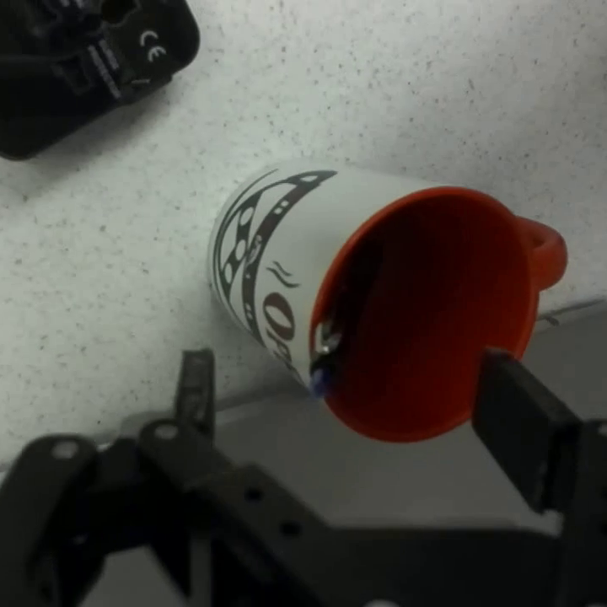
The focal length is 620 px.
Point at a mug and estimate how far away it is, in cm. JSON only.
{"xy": [383, 266], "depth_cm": 25.0}
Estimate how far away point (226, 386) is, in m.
0.281
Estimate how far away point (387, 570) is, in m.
0.083
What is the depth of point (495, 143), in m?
0.292
